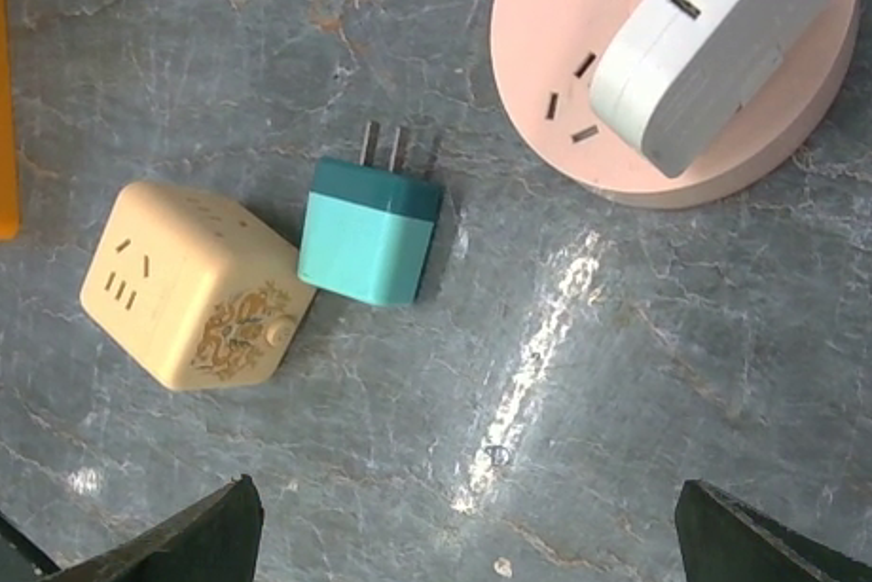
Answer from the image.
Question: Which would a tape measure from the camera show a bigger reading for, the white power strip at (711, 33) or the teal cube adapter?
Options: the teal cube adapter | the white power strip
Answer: the teal cube adapter

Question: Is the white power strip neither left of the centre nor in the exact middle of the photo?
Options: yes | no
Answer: yes

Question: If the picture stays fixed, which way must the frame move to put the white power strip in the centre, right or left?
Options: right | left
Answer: right

